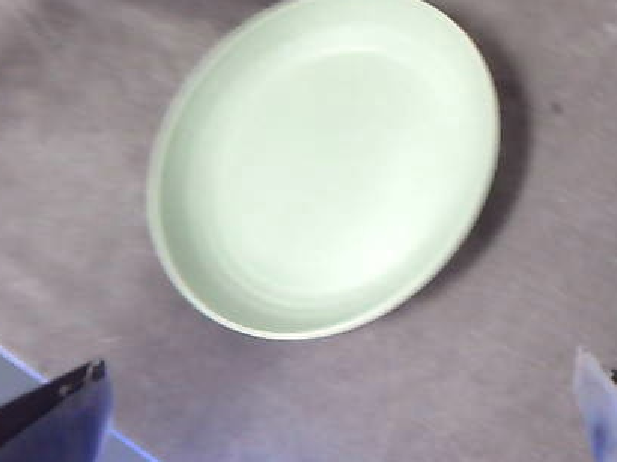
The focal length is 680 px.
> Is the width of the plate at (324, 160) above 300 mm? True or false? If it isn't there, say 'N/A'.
false
